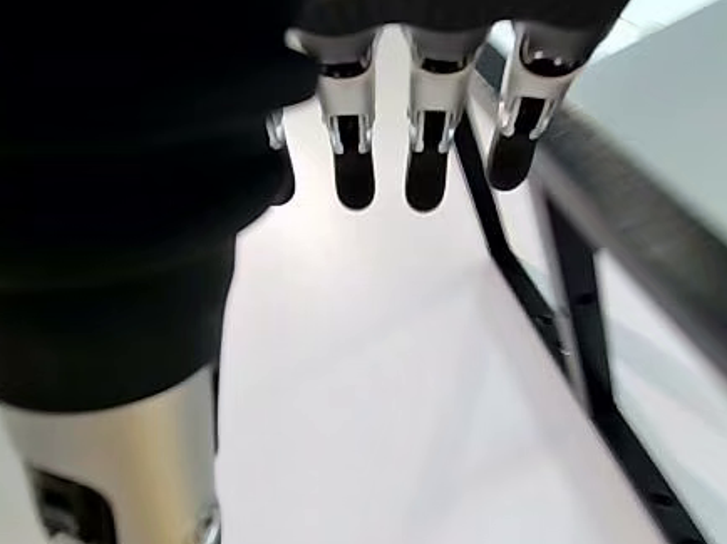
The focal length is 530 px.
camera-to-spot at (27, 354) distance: 0.051 m
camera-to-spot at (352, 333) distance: 0.629 m
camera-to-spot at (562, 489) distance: 0.427 m
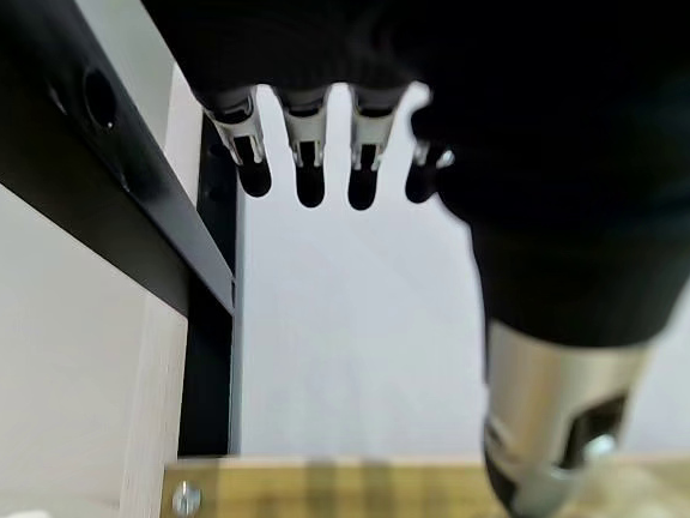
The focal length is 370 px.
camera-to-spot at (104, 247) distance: 0.089 m
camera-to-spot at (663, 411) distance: 0.180 m
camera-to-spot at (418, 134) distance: 0.070 m
